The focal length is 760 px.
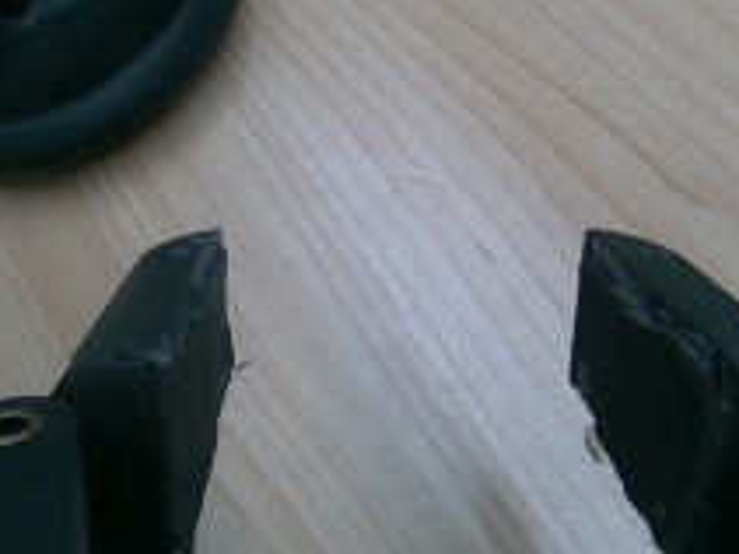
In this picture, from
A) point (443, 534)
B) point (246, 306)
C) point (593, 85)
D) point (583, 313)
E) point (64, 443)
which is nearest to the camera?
point (64, 443)

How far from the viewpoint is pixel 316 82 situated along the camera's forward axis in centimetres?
20.0

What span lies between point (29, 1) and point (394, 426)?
13.9cm

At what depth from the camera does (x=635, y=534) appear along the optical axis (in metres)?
0.15

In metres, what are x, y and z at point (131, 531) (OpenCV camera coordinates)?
(-0.024, 0.025, 0.075)

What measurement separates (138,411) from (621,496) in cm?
10.8

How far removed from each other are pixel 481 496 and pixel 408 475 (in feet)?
0.05

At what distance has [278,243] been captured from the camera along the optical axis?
0.584ft

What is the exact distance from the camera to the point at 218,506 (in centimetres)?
15.2

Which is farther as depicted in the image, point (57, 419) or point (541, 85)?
point (541, 85)

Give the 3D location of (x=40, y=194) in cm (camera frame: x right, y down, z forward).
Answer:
(-8.3, -2.1, 18.9)

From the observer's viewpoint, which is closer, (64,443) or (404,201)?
(64,443)

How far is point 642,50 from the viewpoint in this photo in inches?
7.79

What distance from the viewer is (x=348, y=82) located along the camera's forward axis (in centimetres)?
19.9

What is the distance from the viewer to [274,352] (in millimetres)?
166

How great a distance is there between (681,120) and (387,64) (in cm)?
7.5

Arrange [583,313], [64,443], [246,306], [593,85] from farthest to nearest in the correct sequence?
[593,85] > [246,306] > [583,313] > [64,443]

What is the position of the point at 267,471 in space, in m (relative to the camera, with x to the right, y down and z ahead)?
(-0.021, 0.039, 0.155)

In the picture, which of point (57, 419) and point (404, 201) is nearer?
point (57, 419)

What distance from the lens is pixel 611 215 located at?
176 mm

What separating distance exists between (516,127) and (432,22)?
0.137 feet

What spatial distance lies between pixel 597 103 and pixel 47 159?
13.6 cm

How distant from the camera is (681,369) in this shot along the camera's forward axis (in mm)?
77
